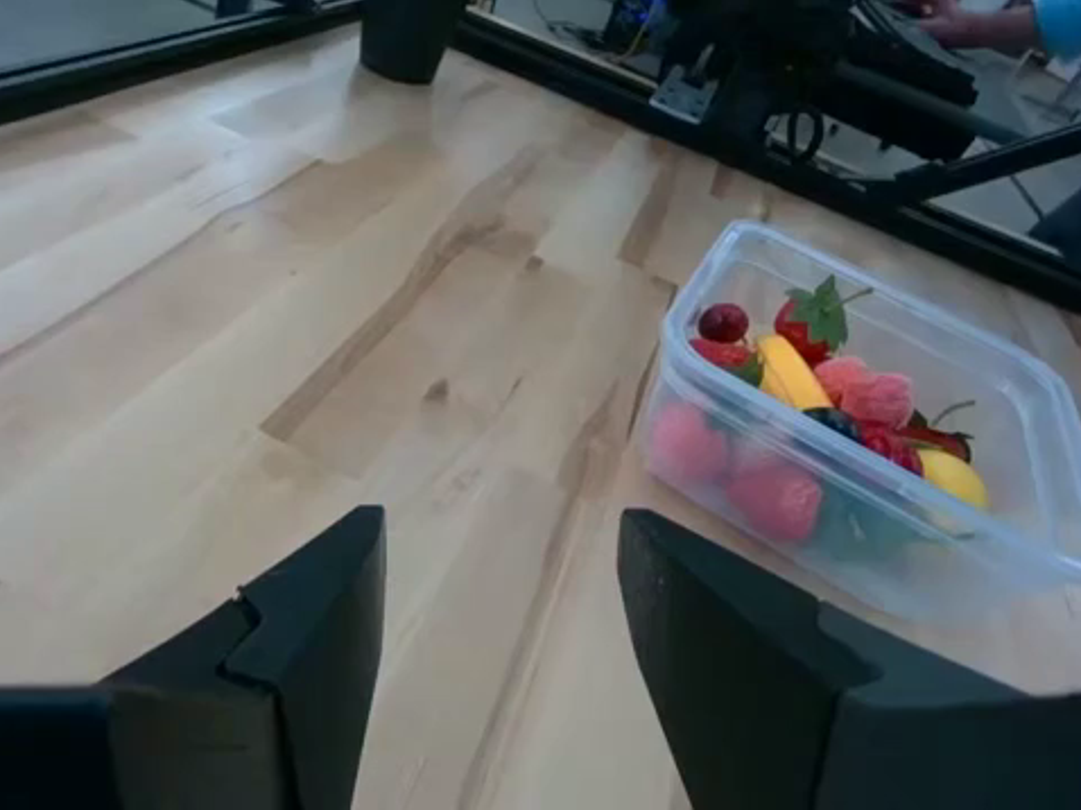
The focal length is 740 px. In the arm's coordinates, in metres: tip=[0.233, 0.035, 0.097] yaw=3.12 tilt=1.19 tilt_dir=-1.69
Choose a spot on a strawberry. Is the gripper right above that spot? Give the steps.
Strawberry: at (776, 485)
Going straight down, the gripper lands at: (373, 798)
Gap right in the picture ≈ 0.133 m
Gap up in the picture ≈ 0.107 m
Picture right, in the arm's axes = (cos(yaw), sin(yaw)) = (cos(3.12), sin(3.12)) = (-1.000, 0.022)
Picture up, in the arm's axes = (-sin(yaw), cos(yaw)) = (-0.022, -1.000)
Move = gap right * picture right + gap up * picture up = 0.133 * (-1.000, 0.022) + 0.107 * (-0.022, -1.000) = (-0.135, -0.104) m
Target = tip + move = (0.233, 0.035) + (-0.135, -0.104) = (0.098, -0.069) m
Distance to move = sqrt((-0.135)^2 + (-0.104)^2) = 0.170 m
Lined up (within 0.02 m)? 0.170 >= 0.02, so no
